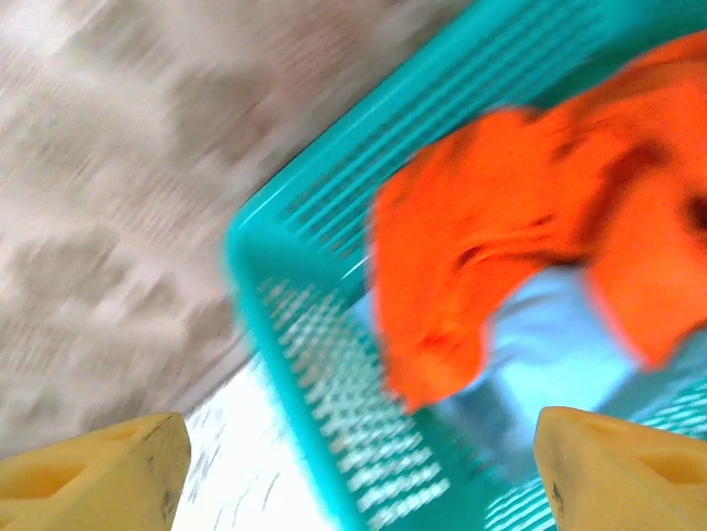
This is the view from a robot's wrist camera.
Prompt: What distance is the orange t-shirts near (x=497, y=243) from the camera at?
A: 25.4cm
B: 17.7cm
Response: A

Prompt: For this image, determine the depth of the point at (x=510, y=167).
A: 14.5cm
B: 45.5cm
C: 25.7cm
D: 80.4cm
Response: C

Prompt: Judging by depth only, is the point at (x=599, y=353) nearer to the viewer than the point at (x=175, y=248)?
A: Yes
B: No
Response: A

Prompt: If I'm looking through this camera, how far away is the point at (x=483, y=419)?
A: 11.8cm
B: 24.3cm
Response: B

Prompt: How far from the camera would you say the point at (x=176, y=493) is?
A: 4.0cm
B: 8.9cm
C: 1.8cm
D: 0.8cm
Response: B

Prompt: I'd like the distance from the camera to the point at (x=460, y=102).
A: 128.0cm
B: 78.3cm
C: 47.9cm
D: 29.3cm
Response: D

